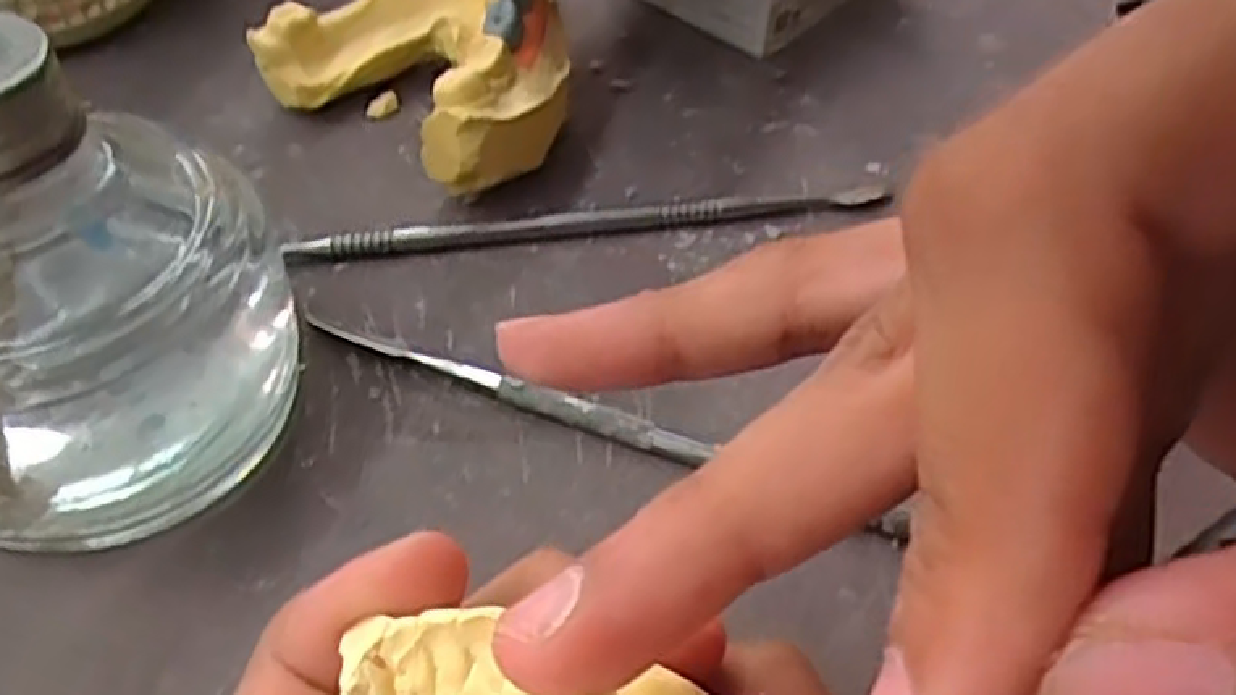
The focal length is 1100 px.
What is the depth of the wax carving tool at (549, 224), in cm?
23.9
